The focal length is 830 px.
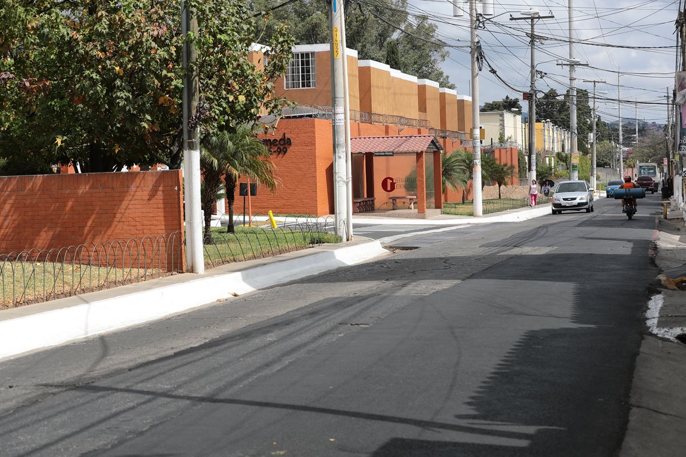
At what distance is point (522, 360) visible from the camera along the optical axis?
28.2ft

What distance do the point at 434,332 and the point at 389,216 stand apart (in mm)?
32870

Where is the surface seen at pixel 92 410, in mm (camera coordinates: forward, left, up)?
(7148, 2155, -1568)

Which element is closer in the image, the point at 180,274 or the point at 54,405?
the point at 54,405

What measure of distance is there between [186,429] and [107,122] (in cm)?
1262

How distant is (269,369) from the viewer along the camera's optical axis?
8.46 meters

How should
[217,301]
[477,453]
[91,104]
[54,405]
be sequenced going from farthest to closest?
[91,104], [217,301], [54,405], [477,453]

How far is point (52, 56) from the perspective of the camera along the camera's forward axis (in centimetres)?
1802

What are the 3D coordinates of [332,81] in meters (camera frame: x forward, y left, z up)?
(24.27, 0.29, 4.30)

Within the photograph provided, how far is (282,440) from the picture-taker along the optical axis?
239 inches

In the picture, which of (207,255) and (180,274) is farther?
(207,255)

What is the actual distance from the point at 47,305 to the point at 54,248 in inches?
213

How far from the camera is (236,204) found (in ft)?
145

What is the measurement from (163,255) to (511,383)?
413 inches

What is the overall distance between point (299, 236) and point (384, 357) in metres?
16.8

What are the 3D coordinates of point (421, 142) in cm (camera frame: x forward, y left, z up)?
(4194, -394, 435)

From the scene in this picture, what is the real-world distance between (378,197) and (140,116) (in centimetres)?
3208

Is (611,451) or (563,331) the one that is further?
(563,331)

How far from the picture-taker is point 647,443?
6.05 m

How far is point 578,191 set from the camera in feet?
146

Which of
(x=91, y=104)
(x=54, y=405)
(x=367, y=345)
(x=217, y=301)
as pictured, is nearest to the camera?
(x=54, y=405)

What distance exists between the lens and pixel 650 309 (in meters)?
12.1

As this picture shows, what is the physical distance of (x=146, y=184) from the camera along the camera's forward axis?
659 inches
